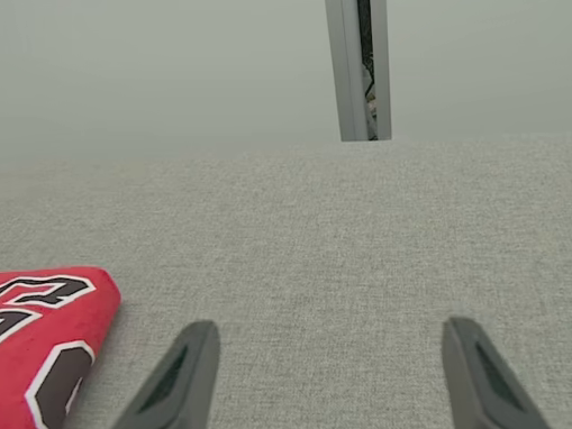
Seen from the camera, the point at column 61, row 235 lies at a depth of 334mm.
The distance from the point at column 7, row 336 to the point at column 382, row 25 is 567mm.
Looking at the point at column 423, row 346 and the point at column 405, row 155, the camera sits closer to the point at column 423, row 346.
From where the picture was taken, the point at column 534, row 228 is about 272mm away.
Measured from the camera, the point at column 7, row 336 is 203mm away.
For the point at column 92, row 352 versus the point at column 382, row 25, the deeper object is the point at column 382, row 25.
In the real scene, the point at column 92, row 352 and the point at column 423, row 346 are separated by 130mm, point to point.
